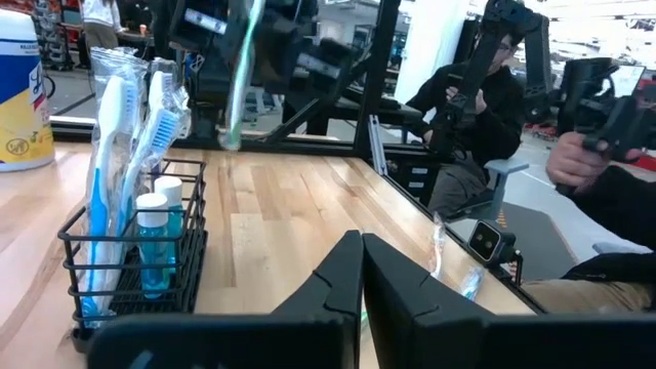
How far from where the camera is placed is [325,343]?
0.036 m

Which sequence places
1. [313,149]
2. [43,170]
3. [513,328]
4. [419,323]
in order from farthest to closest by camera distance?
[313,149] → [43,170] → [419,323] → [513,328]

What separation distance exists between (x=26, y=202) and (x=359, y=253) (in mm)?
409

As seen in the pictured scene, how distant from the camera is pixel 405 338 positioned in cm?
6.4

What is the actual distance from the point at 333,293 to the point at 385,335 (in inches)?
0.85

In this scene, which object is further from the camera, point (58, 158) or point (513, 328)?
point (58, 158)

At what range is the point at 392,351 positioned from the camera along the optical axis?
2.88 inches

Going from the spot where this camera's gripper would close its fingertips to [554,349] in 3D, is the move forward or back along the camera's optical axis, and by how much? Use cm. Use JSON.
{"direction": "back", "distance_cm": 7.4}

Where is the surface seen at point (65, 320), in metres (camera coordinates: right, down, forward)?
(-0.187, 0.093, 0.231)

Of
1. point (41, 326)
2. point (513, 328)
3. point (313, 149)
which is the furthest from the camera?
point (313, 149)

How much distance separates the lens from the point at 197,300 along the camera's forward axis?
269 mm

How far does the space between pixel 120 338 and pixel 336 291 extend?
0.039m

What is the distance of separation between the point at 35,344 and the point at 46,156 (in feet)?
1.009

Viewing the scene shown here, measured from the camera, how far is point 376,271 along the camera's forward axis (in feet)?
0.270

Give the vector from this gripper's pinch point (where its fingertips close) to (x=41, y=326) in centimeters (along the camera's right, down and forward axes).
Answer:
(-20.7, 7.5, 11.4)

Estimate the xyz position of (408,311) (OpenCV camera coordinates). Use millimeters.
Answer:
(14, 23, 61)

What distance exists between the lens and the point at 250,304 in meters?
0.277

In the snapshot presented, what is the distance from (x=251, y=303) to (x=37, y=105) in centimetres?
37.7

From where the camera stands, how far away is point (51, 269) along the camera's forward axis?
0.268 metres

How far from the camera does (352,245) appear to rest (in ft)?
0.310

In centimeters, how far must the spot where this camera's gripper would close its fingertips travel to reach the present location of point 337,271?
3.4

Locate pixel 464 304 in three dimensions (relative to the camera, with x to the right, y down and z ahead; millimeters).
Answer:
(25, 22, 62)

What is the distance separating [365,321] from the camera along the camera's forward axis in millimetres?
268

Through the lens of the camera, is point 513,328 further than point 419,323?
No

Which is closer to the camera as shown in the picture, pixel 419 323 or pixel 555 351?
pixel 555 351

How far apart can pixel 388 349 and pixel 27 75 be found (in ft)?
1.692

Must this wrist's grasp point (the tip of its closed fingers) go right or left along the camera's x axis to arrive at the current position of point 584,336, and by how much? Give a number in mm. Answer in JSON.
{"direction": "right", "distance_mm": 17}
